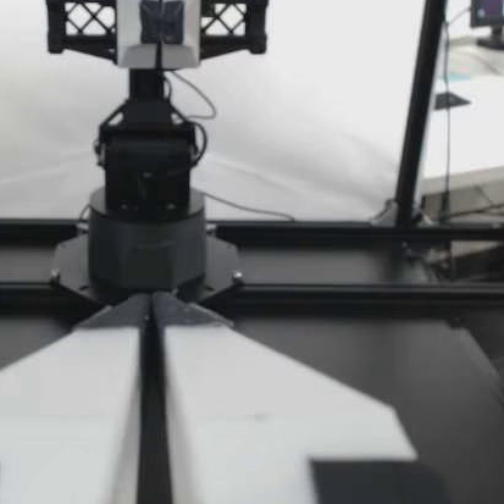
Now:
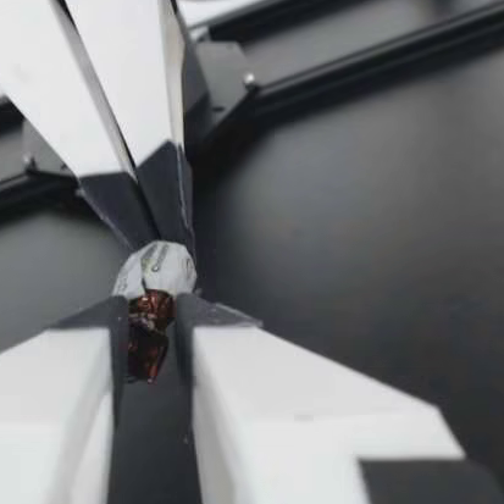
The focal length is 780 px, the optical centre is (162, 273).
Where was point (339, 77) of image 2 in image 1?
[303, 297]
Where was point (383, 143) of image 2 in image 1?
[320, 355]
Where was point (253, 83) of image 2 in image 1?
[239, 279]
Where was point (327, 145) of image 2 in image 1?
[280, 343]
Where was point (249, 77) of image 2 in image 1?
[237, 274]
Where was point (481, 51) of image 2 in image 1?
[408, 315]
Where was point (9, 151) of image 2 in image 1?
[35, 263]
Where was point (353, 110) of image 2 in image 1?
[306, 324]
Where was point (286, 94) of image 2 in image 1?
[261, 296]
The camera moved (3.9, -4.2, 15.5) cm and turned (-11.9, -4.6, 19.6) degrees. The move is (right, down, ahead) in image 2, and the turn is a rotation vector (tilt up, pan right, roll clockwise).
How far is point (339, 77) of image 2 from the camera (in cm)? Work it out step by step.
Match in image 1: (303, 297)
Lens distortion: small
Without the rotation = (303, 297) rotated by (11.9, 4.6, -19.6) degrees = (343, 73)
Parallax in x = 343 - 339 = 4 px, too small to triangulate
Depth by eye ~ 60.1 cm
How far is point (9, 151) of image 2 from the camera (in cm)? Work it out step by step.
Match in image 1: (35, 263)
Lens distortion: small
Without the rotation = (35, 263) rotated by (11.9, 4.6, -19.6) degrees = (72, 136)
Parallax in x = 72 - 9 = 63 px
Pixels from centre = 72 - 162 = -90 px
Depth = (focal length * move right - pixels from centre * move ahead) / parallax = (780 * 3.9 - (-90) * 15.5) / 63 = (3042 - (-1395)) / 63 = 4437 / 63 = 70.4 cm
